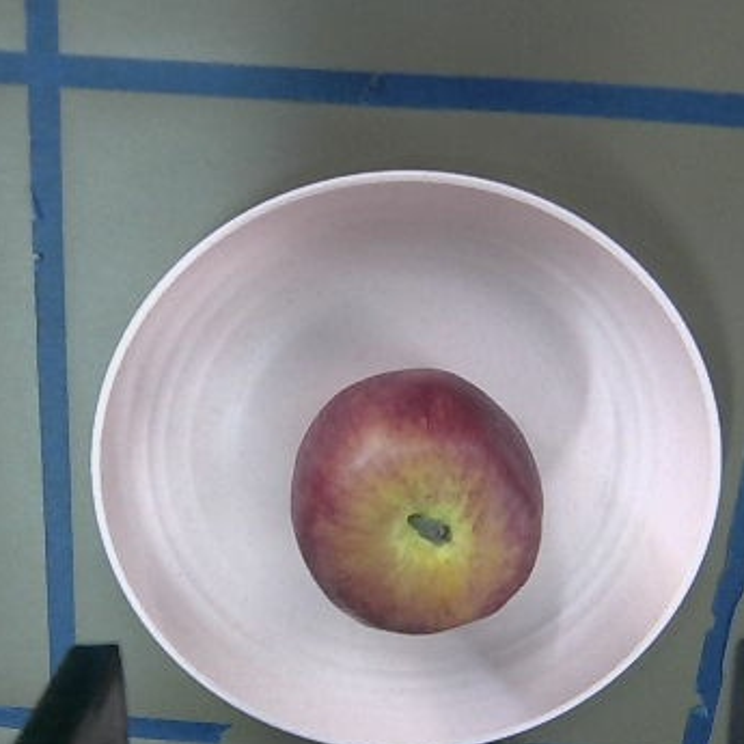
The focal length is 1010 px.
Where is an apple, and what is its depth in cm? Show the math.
Location: (417, 503)
Edges: (417, 369), (417, 632)
Size in pixels = 632 − 369 = 263 px
Physical size ≈ 7.5 cm
Distance = focal length × physical size ÷ size in pixels = 1010 × 7.5 ÷ 263 = 28.8 cm
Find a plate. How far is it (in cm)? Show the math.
Location: (361, 277)
Edges: (91, 461), (719, 461)
Size in pixels = 719 − 91 = 628 px
Physical size ≈ 19.5 cm
Distance = focal length × physical size ÷ size in pixels = 1010 × 19.5 ÷ 628 = 31.4 cm
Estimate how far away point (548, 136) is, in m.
0.306
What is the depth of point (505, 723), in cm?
34.9
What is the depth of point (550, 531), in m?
0.346
